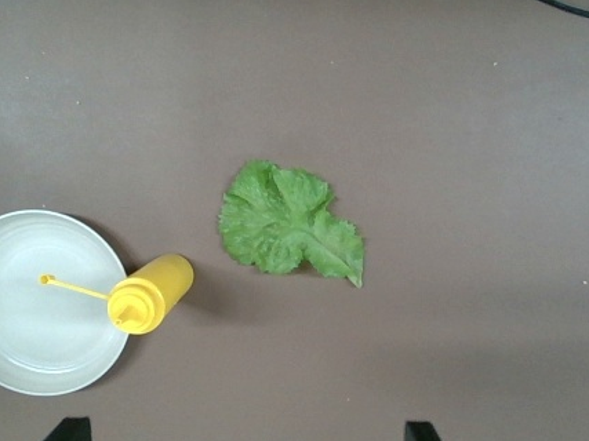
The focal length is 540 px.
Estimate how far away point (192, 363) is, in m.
0.584
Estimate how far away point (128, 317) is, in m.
0.420
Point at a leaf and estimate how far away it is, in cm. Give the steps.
Position in the image: (279, 223)
Endpoints: (220, 209), (357, 230)
Apparent size = √((357 - 220)² + (230 - 209)²) = 139 px
True size ≈ 14.4 cm
Distance = focal length × true size / apparent size = 540 × 14.4 / 139 = 55.9 cm
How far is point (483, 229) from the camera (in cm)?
56.2
